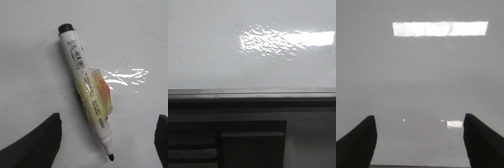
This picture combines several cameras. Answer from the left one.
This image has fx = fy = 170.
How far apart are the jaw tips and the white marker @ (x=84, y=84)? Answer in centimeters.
5.1 centimeters
